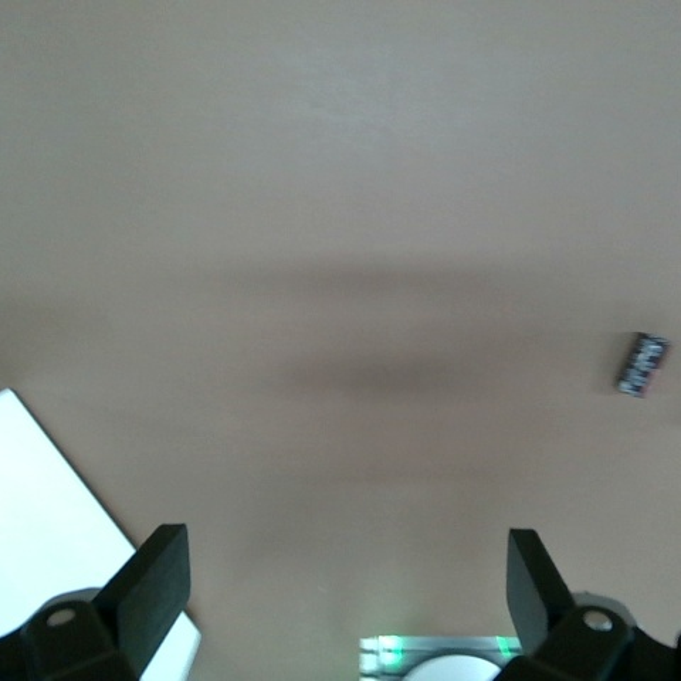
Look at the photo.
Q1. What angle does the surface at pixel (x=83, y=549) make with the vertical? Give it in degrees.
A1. 0

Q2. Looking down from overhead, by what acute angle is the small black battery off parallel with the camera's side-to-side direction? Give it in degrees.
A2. 71

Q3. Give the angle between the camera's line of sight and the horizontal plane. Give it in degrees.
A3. 72

